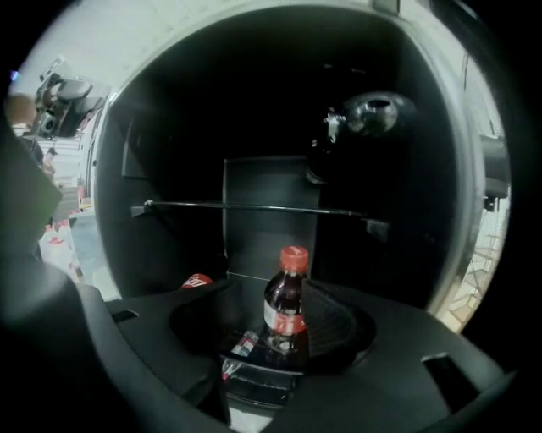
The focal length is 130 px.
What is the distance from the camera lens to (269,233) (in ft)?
1.19

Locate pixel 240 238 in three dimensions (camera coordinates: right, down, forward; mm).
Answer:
(-100, 70, 388)

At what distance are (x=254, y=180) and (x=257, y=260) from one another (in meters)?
0.24

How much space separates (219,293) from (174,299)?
0.095 ft

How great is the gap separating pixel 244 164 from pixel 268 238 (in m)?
0.23

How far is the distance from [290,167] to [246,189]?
140 millimetres

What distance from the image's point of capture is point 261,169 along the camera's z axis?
13.44 inches

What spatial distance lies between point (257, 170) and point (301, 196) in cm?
14.4

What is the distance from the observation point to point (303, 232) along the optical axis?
0.34 m

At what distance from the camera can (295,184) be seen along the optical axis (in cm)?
32.4

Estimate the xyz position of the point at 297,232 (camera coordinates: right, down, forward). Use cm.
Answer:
(6.9, 4.5, 34.2)

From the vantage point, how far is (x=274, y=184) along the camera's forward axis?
0.34 meters

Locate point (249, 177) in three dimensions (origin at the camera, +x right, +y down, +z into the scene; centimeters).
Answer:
(-6.5, -11.2, 35.2)

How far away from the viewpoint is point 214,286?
0.07 m

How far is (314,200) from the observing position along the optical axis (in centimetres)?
31.5

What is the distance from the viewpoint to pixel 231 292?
82 millimetres

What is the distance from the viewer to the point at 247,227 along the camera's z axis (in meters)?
0.38
